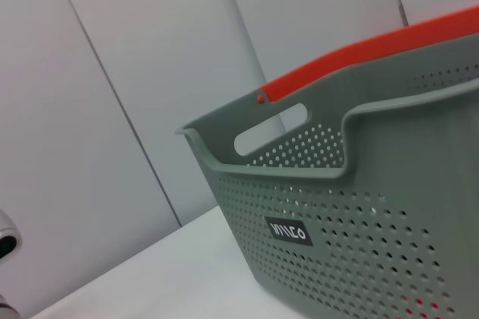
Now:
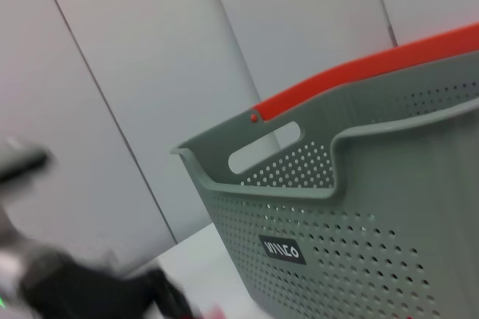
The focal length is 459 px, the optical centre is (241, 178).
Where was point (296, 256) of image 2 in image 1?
[303, 237]
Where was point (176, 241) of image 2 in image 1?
[180, 225]
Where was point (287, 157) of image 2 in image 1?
[293, 139]
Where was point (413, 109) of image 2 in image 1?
[423, 91]
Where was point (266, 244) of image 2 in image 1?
[272, 225]
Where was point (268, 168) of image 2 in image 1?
[274, 150]
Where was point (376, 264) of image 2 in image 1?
[385, 245]
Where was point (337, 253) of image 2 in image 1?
[346, 234]
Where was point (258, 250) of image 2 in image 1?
[264, 232]
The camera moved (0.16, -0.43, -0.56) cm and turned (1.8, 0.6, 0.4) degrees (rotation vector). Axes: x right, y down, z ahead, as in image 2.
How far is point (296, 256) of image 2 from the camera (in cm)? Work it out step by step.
Same point in image 1: (303, 237)
Lens distortion: small
Corrected for the turn = (303, 237) rotated by (-1.8, -0.6, -0.4) degrees = (299, 251)
Shift in y = 251 − 256 = -5 px, too small to triangulate
Estimated depth ≈ 35.7 cm
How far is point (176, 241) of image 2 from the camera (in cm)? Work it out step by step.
Same point in image 1: (180, 225)
Lens distortion: small
Corrected for the turn = (180, 225) rotated by (-1.8, -0.6, -0.4) degrees = (175, 240)
Shift in x = 175 − 176 = -1 px, too small to triangulate
Estimated depth ≈ 87.5 cm
